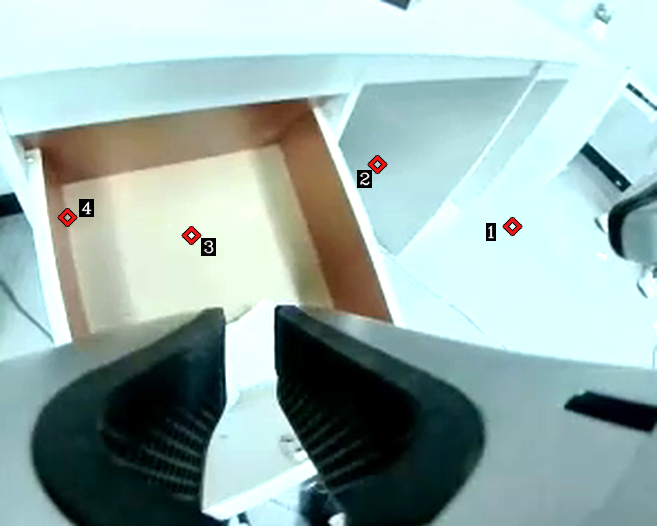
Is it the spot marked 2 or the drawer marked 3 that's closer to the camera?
The drawer marked 3.
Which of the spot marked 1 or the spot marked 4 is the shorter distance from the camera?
The spot marked 4.
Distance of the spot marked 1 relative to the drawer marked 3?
Approximately 140.8 centimeters.
